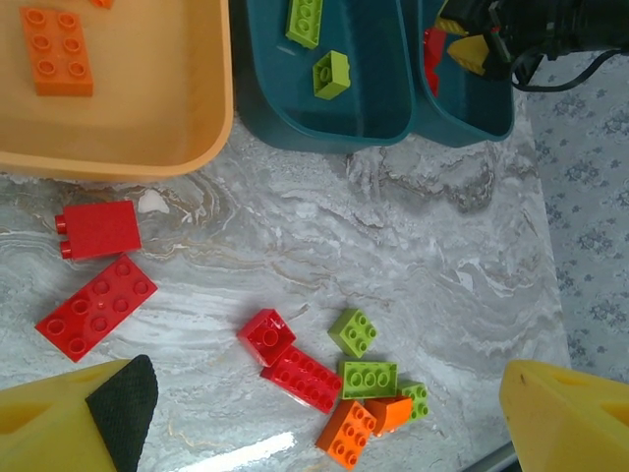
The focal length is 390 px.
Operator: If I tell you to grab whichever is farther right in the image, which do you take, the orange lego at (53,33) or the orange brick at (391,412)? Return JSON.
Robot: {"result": "the orange brick"}
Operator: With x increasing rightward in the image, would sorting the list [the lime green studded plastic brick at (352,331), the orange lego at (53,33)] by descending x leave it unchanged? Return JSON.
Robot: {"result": "yes"}
